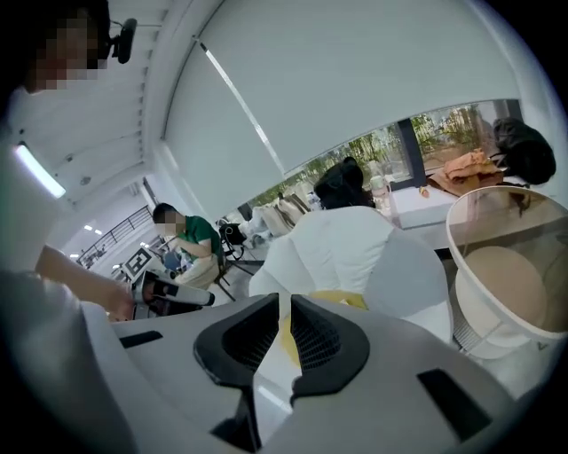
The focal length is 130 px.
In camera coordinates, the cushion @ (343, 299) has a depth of 0.539 metres.
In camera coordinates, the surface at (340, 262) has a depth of 0.524 metres.
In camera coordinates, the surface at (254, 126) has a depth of 0.842 metres.
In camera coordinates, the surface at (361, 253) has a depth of 0.447 metres.
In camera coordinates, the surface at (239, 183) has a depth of 1.281 metres.
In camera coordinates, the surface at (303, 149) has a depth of 0.795 metres.
